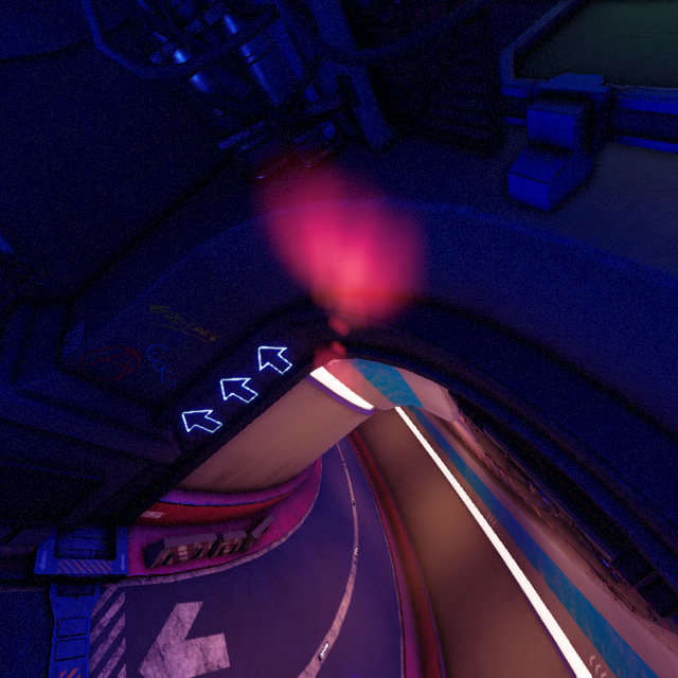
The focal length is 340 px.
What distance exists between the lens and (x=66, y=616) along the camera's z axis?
8414 millimetres

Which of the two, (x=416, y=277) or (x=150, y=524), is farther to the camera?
(x=150, y=524)

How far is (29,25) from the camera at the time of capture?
6.15m

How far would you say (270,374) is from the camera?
10250mm

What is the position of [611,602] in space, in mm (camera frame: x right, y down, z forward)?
(9939, 9592, 12352)

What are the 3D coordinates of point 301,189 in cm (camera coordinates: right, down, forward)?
(-69, -275, 621)

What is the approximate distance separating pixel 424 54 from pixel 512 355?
611 cm

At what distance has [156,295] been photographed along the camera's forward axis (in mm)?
7352

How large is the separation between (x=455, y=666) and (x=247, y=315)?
24688mm

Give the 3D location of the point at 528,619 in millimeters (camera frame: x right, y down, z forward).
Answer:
(10703, 15860, 19188)

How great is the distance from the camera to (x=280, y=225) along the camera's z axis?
659cm

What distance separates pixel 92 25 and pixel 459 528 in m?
36.1

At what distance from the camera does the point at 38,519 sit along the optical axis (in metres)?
8.32

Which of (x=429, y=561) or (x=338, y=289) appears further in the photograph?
(x=429, y=561)

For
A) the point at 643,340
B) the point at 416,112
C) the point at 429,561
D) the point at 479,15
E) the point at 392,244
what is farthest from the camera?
the point at 429,561

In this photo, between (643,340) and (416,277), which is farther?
(416,277)

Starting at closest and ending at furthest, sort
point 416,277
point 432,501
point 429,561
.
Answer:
1. point 416,277
2. point 429,561
3. point 432,501

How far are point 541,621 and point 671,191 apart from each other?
80.7ft

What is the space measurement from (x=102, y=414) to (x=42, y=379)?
4.76 ft

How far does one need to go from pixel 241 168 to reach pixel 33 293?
637cm

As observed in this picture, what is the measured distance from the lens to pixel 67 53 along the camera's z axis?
6754 mm

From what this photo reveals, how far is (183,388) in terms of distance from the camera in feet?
29.9

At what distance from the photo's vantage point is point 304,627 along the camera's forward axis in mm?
15070
